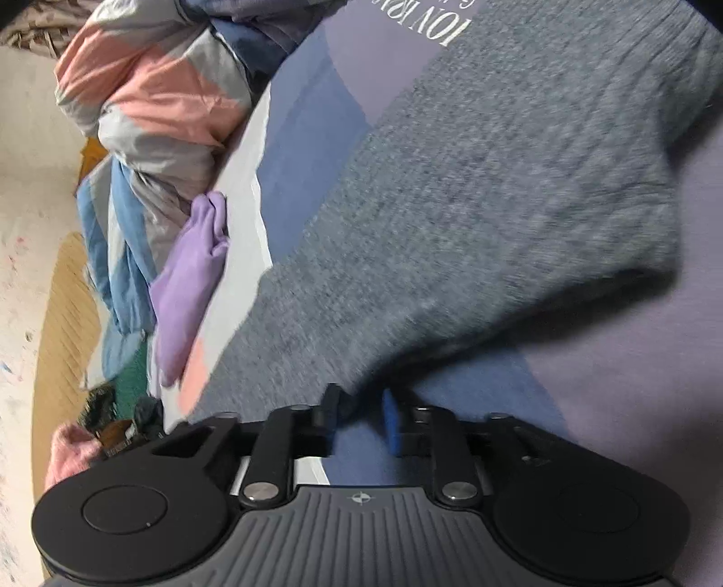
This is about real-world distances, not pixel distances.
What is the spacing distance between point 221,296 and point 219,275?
29 mm

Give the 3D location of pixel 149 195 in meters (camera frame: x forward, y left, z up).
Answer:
(0.521, 0.410, 0.228)

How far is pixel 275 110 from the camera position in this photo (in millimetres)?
376

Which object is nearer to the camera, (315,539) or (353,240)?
(315,539)

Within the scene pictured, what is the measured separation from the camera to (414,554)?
4.1 cm

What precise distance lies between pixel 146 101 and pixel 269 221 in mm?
374

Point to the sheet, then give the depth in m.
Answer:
(633,384), 0.083 m

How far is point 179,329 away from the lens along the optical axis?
16.13 inches

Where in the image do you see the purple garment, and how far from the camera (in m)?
(190,289), 0.385 m

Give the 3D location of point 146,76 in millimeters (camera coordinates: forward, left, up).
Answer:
(350, 347, 382)

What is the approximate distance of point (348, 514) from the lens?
5.1cm

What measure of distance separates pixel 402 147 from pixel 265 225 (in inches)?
8.11

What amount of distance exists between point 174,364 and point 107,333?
877mm

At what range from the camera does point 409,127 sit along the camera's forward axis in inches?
5.24

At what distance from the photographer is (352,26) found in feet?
0.885

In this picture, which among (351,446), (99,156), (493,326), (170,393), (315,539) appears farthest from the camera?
(99,156)

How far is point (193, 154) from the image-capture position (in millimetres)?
486

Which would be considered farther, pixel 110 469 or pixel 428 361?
pixel 428 361

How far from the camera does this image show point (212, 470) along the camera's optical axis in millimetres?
61

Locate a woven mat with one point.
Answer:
(63, 316)
